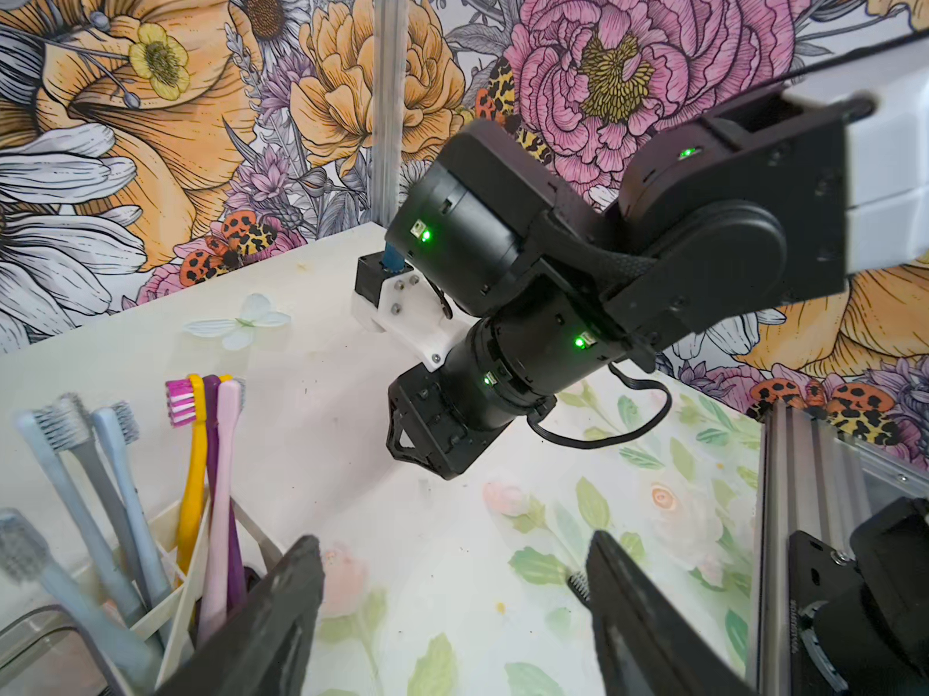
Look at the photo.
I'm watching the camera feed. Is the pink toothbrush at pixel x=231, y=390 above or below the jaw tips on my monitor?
above
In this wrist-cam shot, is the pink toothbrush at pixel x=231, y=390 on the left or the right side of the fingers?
left
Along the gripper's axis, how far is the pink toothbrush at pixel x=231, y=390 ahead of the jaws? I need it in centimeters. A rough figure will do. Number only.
10
